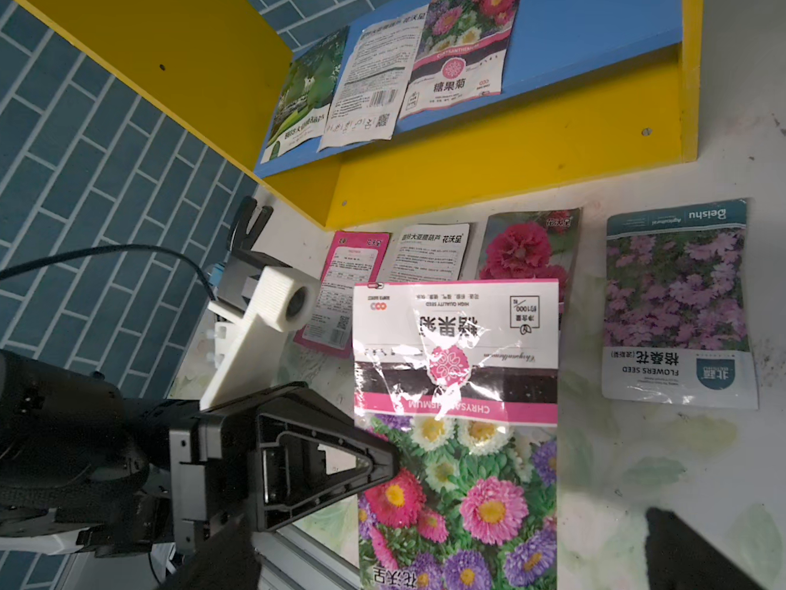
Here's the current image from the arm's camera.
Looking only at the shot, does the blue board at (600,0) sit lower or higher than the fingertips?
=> Higher
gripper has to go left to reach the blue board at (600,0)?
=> No
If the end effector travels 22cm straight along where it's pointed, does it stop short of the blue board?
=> Yes
